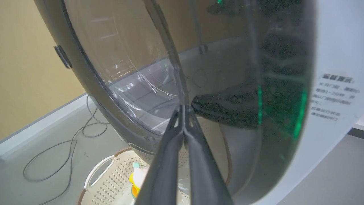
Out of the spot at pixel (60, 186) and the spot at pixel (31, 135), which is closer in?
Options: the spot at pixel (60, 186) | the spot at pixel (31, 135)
the spot at pixel (60, 186)
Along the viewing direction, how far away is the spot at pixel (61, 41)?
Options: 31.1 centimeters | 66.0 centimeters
31.1 centimeters
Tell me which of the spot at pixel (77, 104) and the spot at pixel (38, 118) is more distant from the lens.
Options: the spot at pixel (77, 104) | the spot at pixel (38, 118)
the spot at pixel (77, 104)
